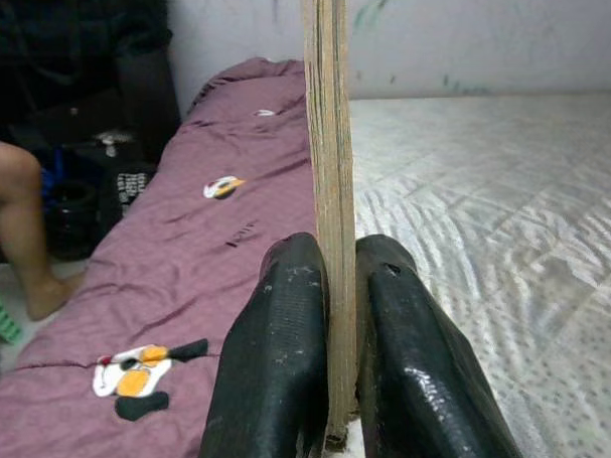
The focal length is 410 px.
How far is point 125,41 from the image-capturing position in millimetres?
1041

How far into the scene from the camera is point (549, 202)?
2.623ft

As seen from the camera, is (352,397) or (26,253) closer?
(352,397)

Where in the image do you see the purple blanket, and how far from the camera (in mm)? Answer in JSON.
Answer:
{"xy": [193, 251], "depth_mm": 698}

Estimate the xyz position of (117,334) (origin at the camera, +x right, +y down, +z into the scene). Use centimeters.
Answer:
(-25.4, 14.2, 54.6)

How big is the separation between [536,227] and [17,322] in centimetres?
131.6

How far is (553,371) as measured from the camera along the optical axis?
19.04 inches

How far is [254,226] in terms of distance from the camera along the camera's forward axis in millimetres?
744

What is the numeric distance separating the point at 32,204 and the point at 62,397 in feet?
2.331

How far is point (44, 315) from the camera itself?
3.727 feet

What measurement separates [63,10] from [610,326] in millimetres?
1252

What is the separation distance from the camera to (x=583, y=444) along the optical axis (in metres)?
0.412

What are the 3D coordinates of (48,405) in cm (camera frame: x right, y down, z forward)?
(-28.8, 19.8, 45.5)

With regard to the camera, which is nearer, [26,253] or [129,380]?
[129,380]

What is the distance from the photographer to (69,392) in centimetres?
47.3

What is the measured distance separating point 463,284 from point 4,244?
105.9 centimetres

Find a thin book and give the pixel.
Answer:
[327,180]

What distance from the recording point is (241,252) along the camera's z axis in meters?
0.682

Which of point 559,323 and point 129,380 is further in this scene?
point 559,323
